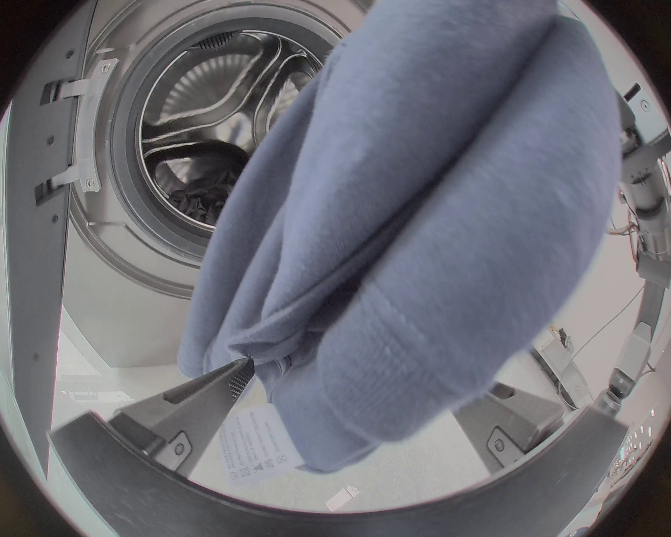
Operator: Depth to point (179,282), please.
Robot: Somewhere near 20.8 cm.
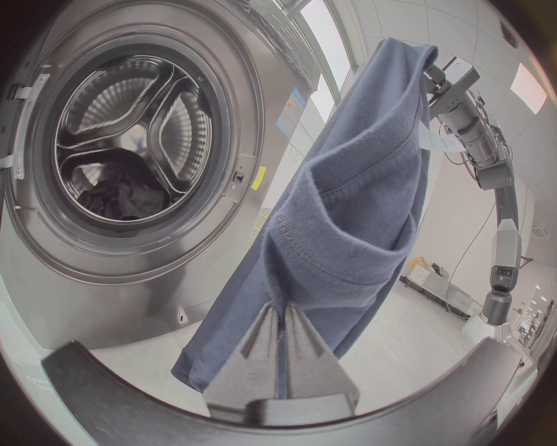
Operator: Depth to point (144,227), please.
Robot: Somewhere near 22.6 cm.
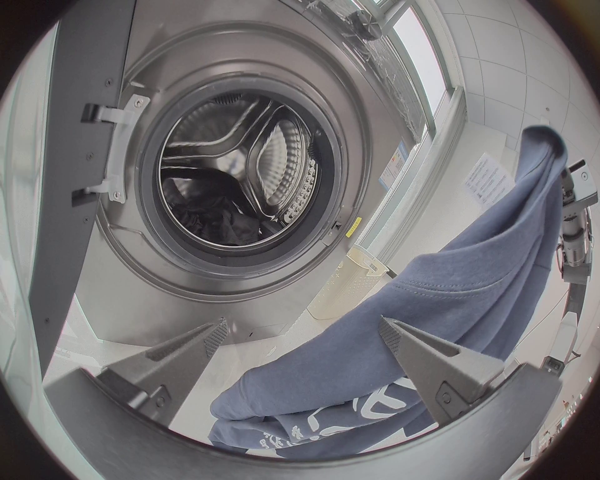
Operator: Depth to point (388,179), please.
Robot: Somewhere near 34.0 cm.
